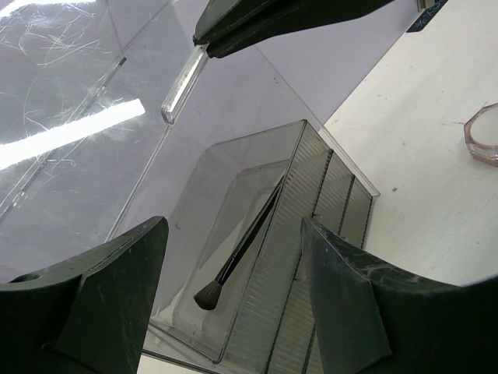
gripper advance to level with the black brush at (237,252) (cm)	8.3
